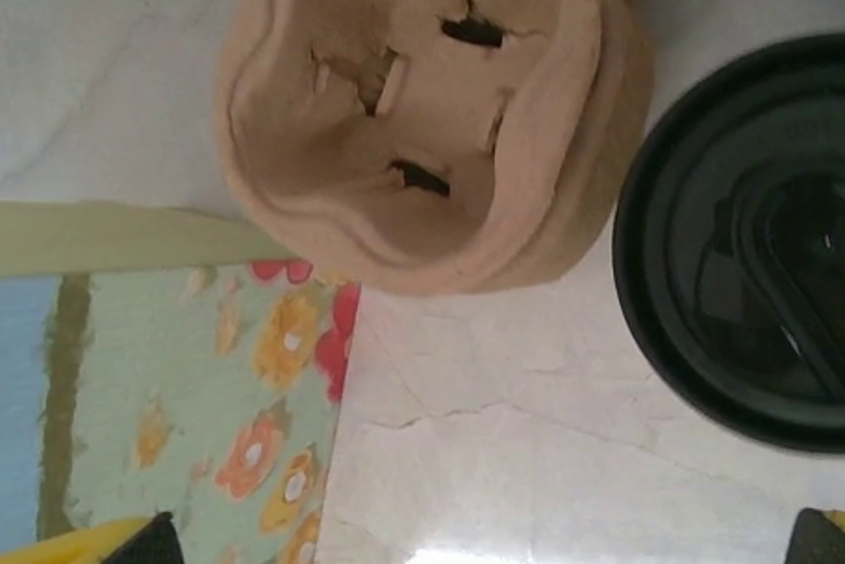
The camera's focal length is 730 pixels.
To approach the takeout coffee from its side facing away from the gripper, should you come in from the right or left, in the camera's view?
Right

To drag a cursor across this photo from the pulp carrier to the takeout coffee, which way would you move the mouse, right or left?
Right

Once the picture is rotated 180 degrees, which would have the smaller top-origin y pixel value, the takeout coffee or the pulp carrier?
The takeout coffee

